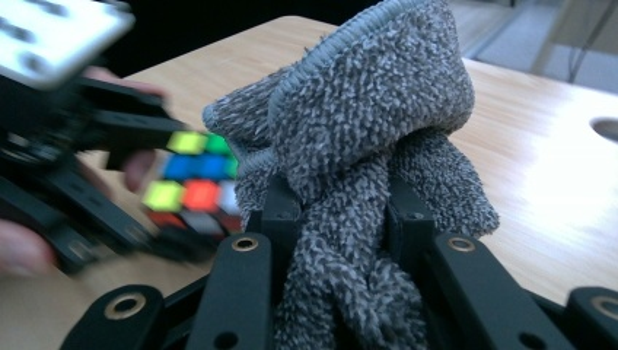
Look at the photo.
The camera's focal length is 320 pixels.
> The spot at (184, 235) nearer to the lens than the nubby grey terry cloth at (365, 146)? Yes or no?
No.
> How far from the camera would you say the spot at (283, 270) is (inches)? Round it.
3
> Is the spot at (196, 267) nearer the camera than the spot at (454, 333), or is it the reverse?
spot at (454, 333)
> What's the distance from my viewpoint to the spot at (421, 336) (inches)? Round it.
3
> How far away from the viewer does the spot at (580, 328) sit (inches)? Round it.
2
